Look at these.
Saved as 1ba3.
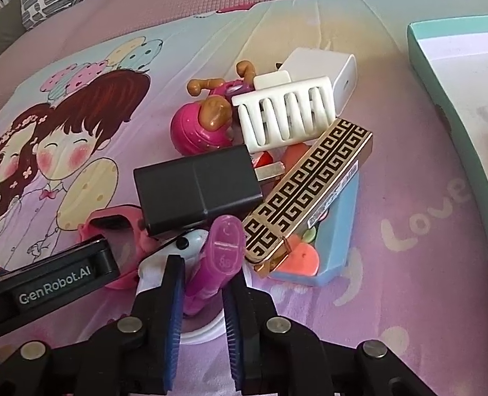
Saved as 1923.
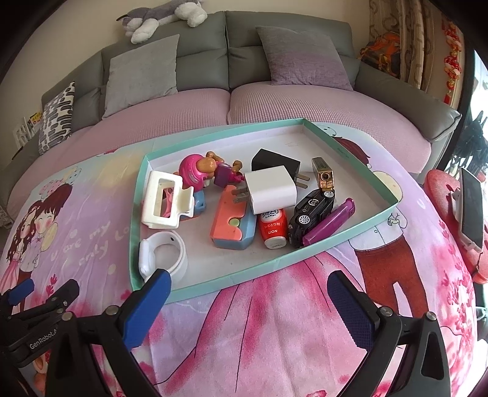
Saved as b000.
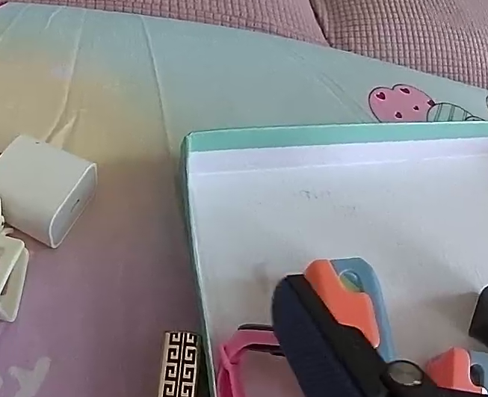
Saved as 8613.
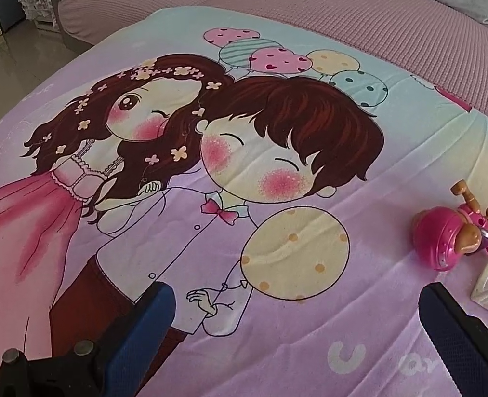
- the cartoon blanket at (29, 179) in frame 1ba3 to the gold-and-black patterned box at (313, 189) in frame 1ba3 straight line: 11.0 inches.
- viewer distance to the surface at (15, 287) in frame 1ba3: 3.7 inches.
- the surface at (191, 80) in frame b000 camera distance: 10.9 inches.
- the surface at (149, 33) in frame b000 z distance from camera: 11.7 inches.
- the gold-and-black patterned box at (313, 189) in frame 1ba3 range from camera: 5.1 inches.
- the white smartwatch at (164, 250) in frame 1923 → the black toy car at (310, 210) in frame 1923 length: 6.0 inches.
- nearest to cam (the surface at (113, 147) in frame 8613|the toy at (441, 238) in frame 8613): The toy at (441, 238) in frame 8613.
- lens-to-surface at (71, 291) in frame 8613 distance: 6.4 inches.
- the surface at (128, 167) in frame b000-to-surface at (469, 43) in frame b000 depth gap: 7.7 inches.
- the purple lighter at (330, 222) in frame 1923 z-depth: 6.7 inches.
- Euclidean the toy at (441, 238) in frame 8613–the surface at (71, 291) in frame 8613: 9.0 inches.
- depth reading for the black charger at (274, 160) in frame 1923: 7.9 inches.
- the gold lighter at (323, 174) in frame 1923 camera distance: 6.7 inches.
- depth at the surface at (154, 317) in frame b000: 7.6 inches.
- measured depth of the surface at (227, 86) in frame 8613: 10.0 inches.
